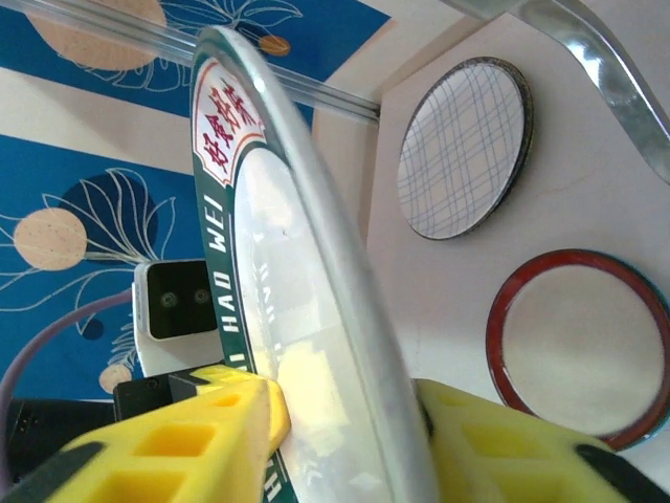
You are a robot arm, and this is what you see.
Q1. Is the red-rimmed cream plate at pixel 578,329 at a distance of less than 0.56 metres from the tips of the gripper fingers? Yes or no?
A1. yes

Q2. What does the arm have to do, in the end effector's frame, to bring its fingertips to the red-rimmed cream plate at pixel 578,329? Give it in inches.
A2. Right 10.3 inches, then down 7.9 inches, then forward 11.4 inches.

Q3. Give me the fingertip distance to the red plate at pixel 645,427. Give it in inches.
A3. Approximately 15.7 inches.

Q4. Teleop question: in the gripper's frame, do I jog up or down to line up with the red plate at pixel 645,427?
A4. Down.

